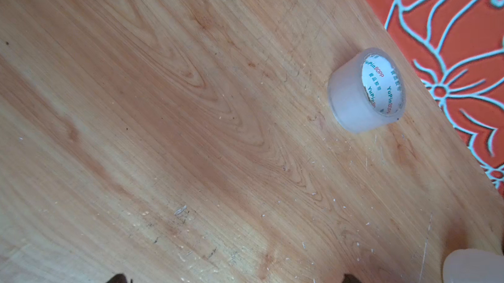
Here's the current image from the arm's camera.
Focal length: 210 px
Q: Could you estimate how far the white tape roll at (x=371, y=112) is from the camera?
A: That's 0.25 m.
Q: The white tape roll at (x=371, y=112): how wide?
A: 0.10 m, roughly.
